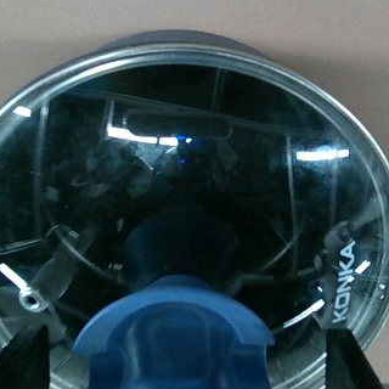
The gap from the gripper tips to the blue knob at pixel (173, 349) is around 1.0 inches.
